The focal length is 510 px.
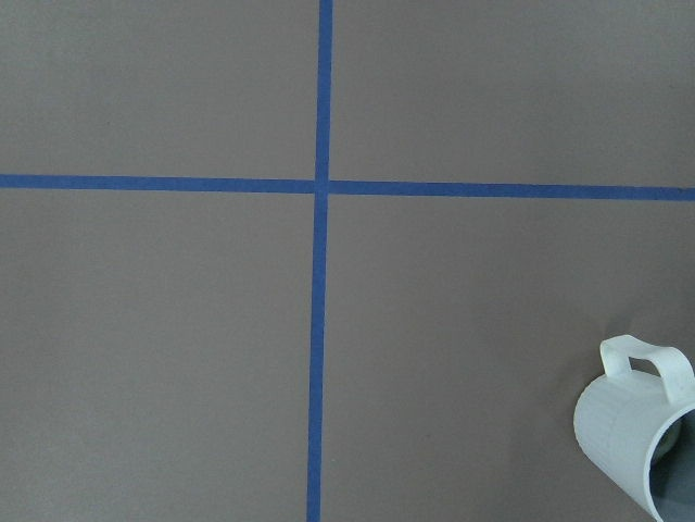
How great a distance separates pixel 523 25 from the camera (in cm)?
37.1

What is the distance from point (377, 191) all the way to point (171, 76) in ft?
0.568

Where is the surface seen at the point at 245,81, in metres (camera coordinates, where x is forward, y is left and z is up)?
(0.370, 0.075, 0.134)

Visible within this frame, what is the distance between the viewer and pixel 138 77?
37.0 centimetres

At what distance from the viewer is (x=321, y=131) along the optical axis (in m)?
0.371

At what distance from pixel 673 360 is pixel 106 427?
380mm

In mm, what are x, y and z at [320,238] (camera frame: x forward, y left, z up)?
(371, 20, 19)

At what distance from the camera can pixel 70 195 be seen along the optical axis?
370 millimetres

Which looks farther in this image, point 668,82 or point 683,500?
point 668,82

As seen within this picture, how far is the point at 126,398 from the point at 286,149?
21.7cm

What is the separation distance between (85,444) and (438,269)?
0.952 ft

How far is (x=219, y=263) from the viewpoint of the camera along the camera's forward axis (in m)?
0.371

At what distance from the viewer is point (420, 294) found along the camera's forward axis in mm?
372

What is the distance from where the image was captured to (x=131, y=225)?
37.1 cm

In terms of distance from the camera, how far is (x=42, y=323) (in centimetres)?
37.1

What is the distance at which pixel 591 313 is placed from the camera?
372 mm

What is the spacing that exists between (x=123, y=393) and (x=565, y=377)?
326mm

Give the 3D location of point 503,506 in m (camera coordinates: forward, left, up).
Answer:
(0.373, -0.115, -0.179)

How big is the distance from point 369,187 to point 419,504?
236mm
